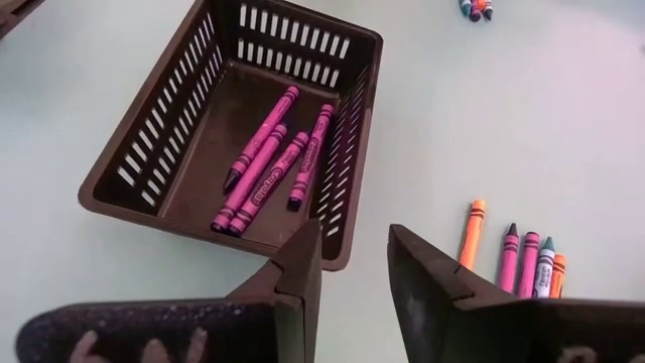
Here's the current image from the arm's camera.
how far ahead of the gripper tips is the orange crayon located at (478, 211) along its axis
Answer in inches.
4.3
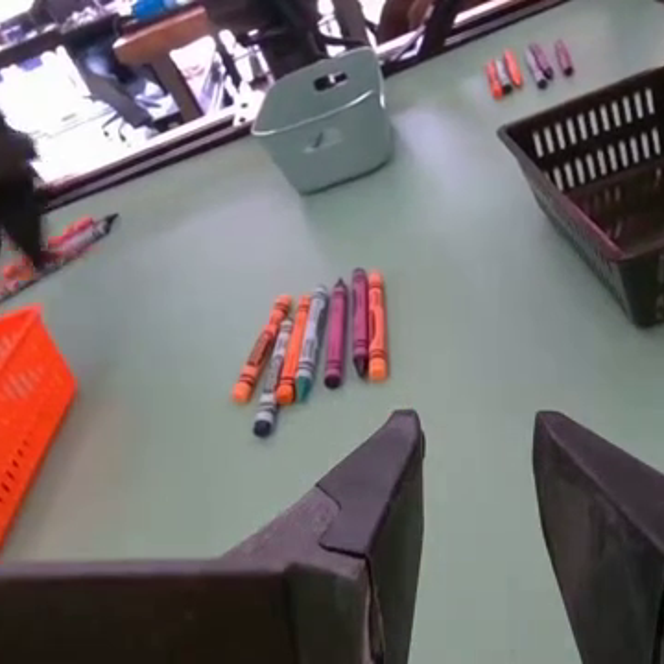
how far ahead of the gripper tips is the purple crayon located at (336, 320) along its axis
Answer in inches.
8.5
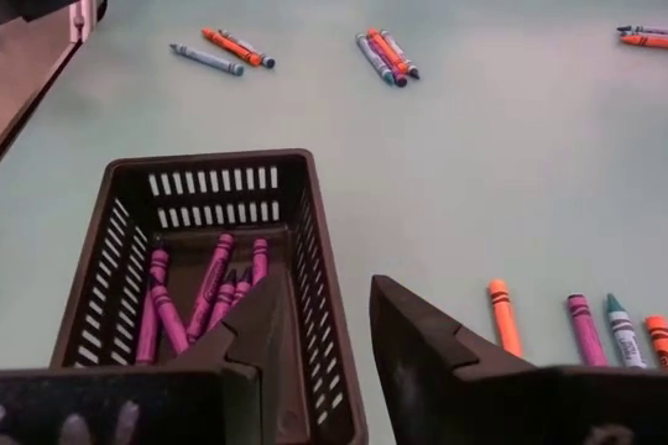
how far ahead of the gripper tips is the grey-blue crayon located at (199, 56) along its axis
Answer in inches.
12.5
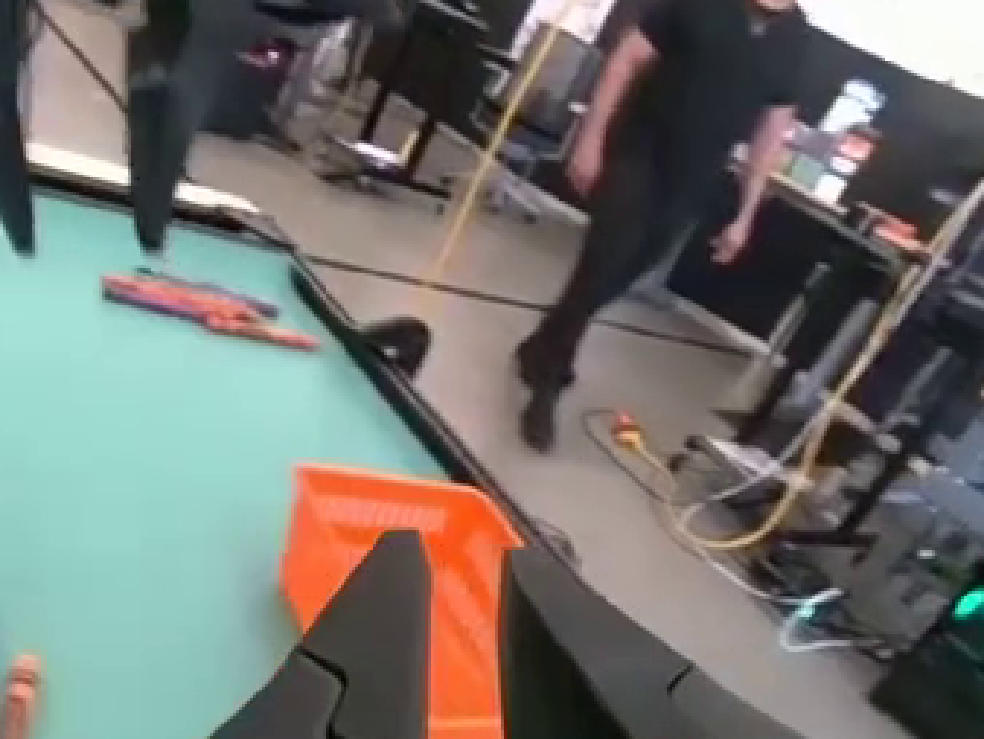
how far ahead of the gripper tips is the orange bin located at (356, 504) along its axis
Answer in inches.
12.2
